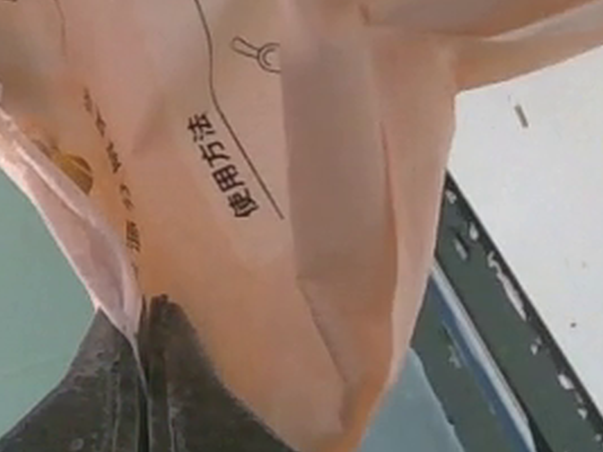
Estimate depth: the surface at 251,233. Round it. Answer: Depth: 15 cm.
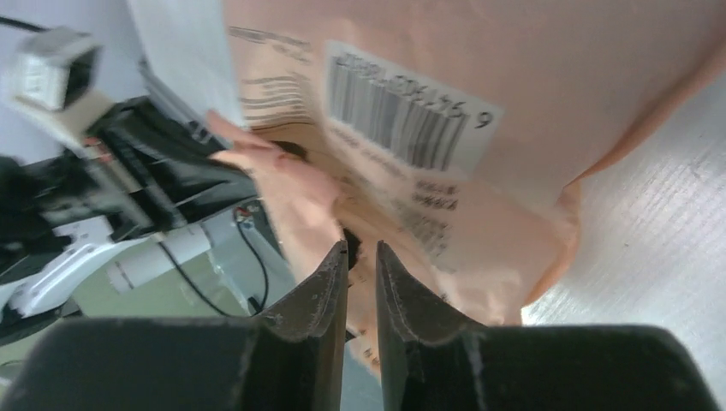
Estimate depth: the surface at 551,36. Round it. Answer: Depth: 13 cm.
